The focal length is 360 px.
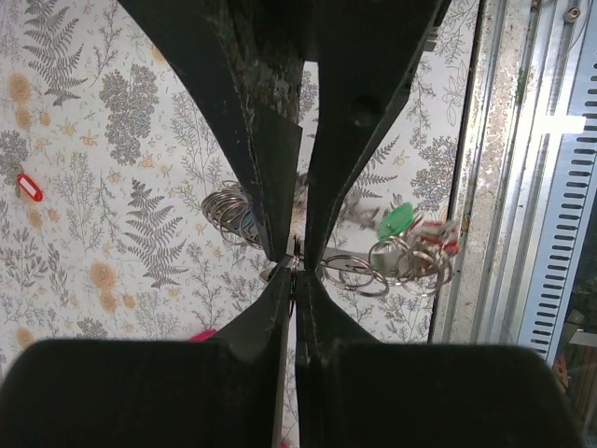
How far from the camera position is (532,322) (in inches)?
15.64

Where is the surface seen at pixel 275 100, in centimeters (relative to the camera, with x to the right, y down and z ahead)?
(-0.7, -3.8, 10.7)

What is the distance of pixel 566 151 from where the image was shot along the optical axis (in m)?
0.357

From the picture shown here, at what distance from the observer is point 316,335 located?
0.258 ft

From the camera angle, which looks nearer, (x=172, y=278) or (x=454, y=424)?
(x=454, y=424)

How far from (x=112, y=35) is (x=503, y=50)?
45.5 centimetres

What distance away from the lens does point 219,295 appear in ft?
1.619

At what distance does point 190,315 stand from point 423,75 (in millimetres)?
422

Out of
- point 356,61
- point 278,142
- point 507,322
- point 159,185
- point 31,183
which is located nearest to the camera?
point 356,61

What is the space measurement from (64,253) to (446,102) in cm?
56.7

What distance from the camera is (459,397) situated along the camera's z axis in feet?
0.100

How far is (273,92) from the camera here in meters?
0.104

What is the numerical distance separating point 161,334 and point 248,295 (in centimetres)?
16.0

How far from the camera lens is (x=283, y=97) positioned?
4.40 inches

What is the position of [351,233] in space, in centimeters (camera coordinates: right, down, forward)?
(6.0, 0.6, 42.9)

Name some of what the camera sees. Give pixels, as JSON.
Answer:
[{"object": "green plastic tag", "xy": [396, 221]}]

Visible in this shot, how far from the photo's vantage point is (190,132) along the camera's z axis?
17.91 inches

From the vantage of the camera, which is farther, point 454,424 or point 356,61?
point 356,61
